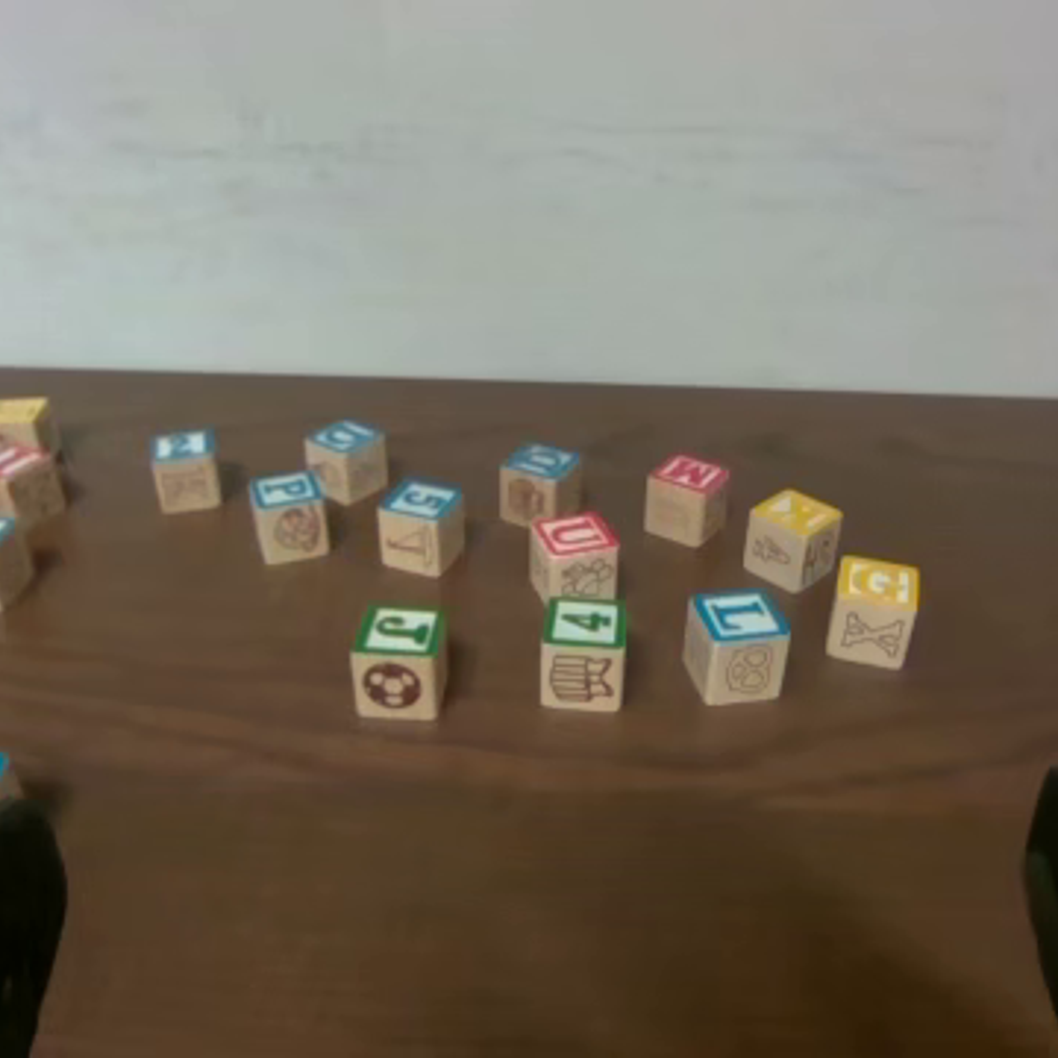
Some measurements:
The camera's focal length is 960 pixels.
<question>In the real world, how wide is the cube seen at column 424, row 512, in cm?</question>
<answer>4 centimeters.</answer>
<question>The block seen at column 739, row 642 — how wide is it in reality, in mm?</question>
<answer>38 millimeters.</answer>
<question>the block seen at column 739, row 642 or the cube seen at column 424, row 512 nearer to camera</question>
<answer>The block.</answer>
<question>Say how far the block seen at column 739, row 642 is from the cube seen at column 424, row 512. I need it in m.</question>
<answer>0.15 meters.</answer>
